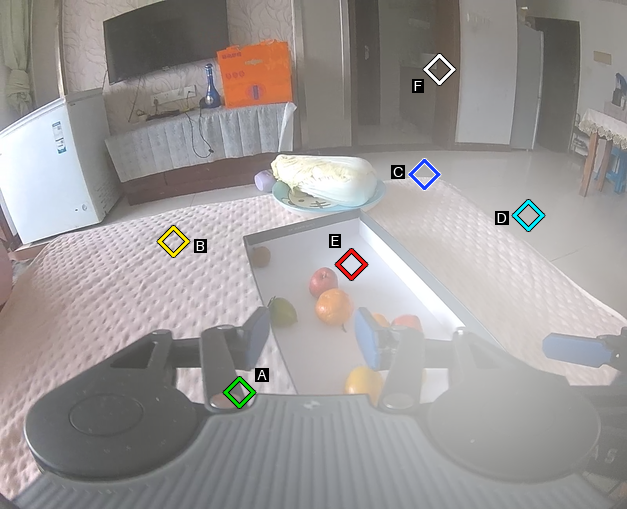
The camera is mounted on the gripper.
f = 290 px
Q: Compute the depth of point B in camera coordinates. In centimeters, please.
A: 45.5 centimeters from the camera.
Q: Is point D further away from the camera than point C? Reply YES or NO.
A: NO
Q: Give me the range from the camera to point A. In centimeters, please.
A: Close to 6.4 centimeters.
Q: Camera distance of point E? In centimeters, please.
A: Around 38.3 centimeters.
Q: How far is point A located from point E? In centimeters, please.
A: 32.6 centimeters
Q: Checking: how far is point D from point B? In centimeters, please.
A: Approximately 193.8 centimeters.
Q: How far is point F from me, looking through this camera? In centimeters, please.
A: 214.3 centimeters from the camera.
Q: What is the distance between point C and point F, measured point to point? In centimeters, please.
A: Straight line: 116.8 centimeters.
